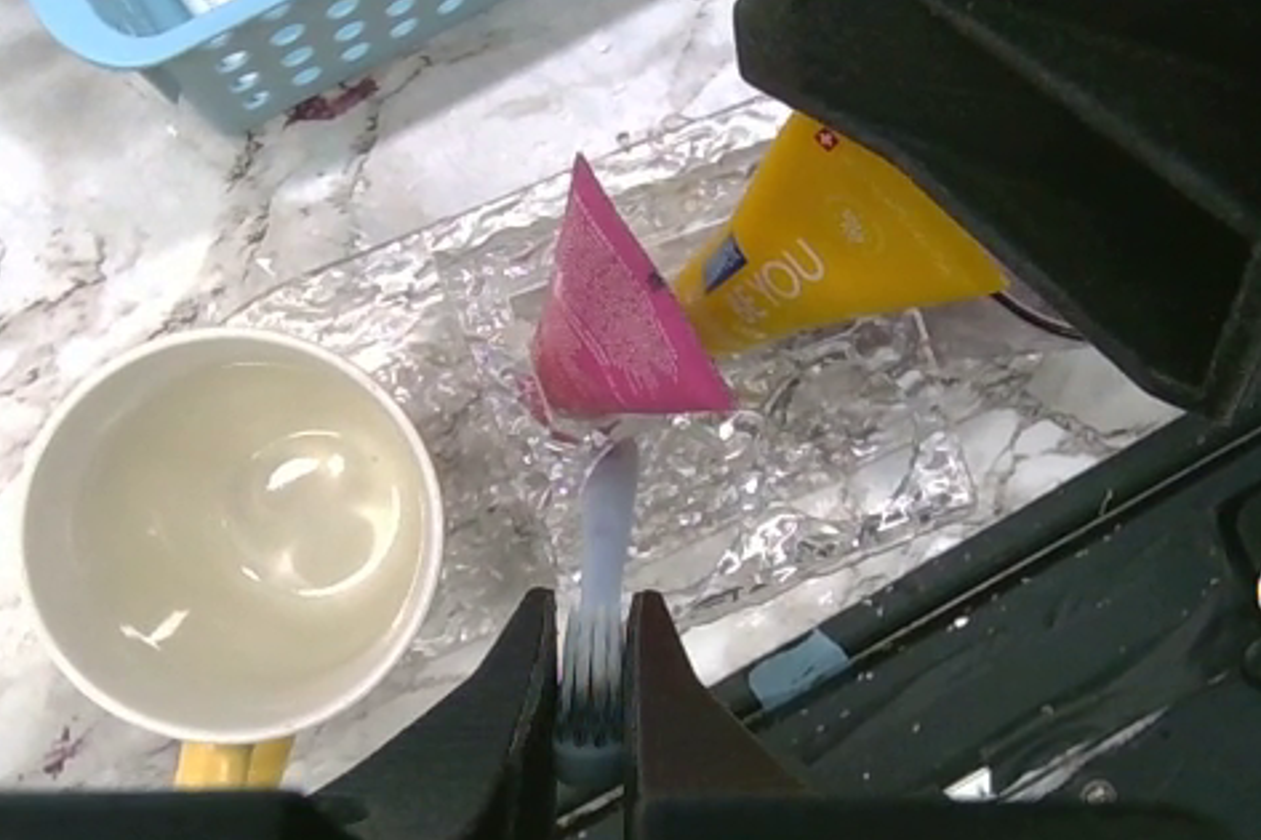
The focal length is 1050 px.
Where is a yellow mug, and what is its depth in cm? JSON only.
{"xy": [230, 505], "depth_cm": 29.4}
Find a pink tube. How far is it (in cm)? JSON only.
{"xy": [617, 350], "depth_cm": 19.3}
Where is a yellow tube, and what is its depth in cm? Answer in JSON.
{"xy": [830, 244], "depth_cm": 19.8}
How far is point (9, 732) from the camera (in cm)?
29.4
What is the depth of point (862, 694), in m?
0.34
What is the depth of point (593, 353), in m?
0.20
